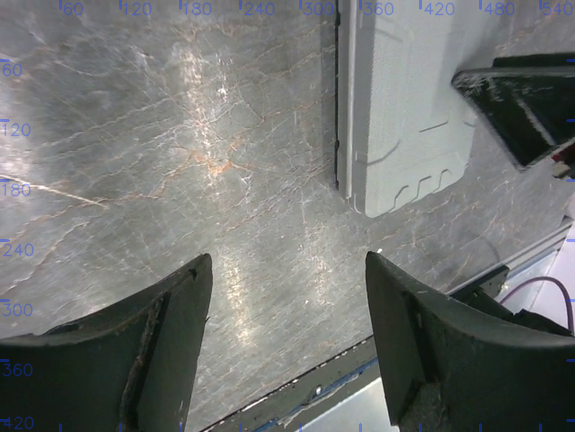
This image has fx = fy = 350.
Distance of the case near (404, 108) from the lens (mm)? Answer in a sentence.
That's 237 mm.

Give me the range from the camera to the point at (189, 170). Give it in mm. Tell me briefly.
Looks like 231 mm.

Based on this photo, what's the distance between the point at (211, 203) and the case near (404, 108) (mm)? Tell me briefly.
~149 mm

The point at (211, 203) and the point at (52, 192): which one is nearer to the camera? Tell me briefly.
Looks like the point at (52, 192).

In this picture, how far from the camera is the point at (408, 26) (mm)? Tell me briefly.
Roughly 206 mm.

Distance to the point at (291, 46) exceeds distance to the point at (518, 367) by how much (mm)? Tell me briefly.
176 mm behind.

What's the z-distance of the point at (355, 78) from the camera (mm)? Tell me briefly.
Roughly 228 mm from the viewpoint.

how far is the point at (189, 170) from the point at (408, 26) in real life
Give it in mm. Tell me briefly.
~161 mm

